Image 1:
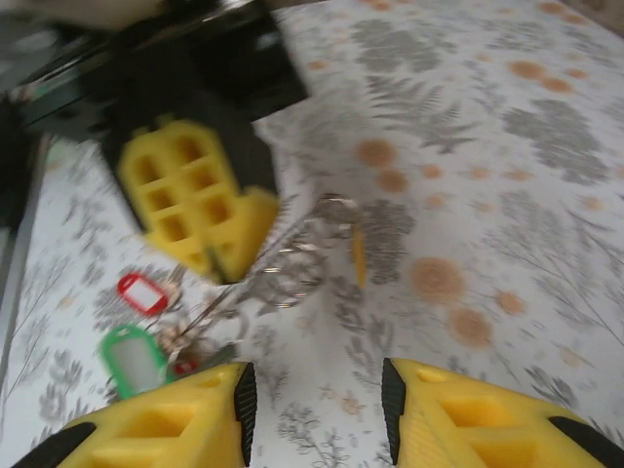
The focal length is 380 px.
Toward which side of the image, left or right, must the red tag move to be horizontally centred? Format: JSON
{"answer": "right"}
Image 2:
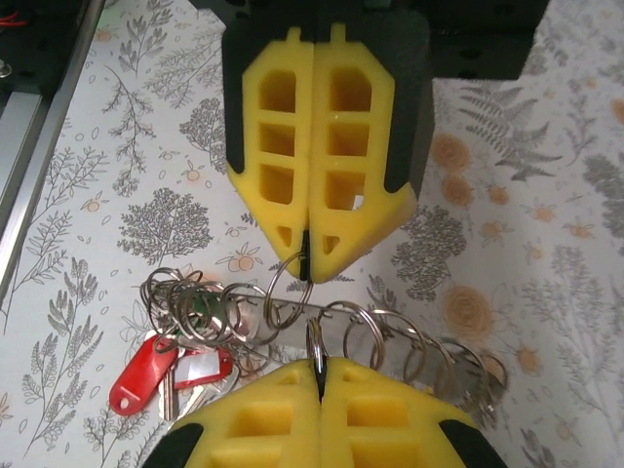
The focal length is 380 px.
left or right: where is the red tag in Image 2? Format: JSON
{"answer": "left"}
